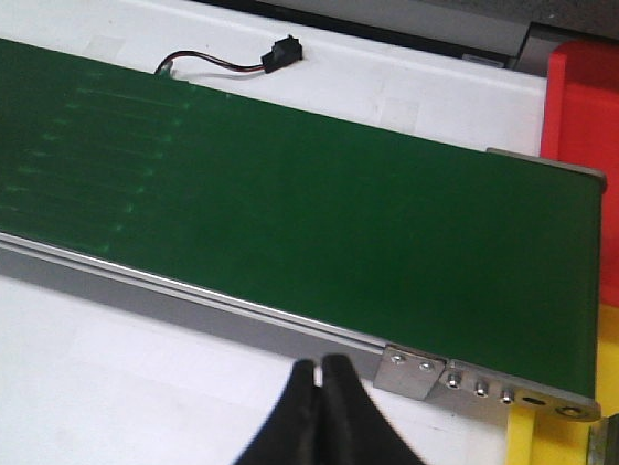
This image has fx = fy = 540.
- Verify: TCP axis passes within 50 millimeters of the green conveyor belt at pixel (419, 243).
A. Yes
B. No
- B. No
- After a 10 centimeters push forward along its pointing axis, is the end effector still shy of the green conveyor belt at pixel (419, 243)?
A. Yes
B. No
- A. Yes
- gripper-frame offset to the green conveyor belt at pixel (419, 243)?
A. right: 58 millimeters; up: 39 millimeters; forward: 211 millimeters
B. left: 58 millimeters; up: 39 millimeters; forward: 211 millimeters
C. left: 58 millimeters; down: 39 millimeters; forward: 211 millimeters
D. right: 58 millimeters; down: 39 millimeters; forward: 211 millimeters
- D. right: 58 millimeters; down: 39 millimeters; forward: 211 millimeters
